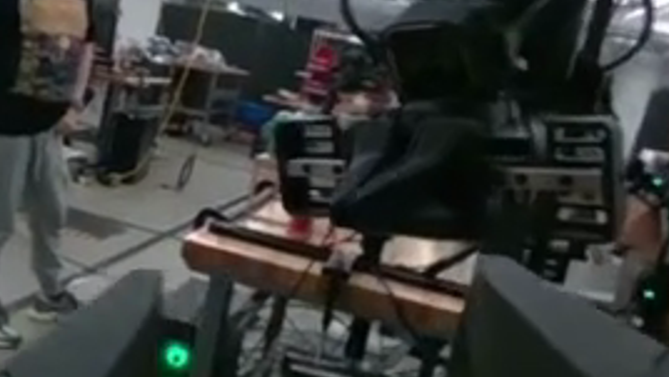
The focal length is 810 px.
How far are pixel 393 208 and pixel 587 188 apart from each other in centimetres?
9.0

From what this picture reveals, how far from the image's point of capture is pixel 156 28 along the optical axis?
570.0cm

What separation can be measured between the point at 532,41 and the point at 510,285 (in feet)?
1.253

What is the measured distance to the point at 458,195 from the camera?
0.389 metres

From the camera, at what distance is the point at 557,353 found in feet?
0.265

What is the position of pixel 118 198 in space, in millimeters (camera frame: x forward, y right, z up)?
(5316, -1462, -67)

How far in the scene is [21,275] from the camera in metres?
3.639

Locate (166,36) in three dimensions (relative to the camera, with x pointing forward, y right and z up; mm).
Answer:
(5726, -1228, 1103)

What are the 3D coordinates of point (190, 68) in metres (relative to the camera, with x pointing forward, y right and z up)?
(5.701, -1.039, 0.859)

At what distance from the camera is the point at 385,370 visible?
106.72 inches

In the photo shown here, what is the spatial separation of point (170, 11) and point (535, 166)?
18.233 ft

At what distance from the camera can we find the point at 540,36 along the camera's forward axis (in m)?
0.457

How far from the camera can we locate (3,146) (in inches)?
108.89

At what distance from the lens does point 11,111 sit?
2.739 meters

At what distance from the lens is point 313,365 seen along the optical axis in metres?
2.672

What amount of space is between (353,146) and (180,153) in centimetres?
607.4
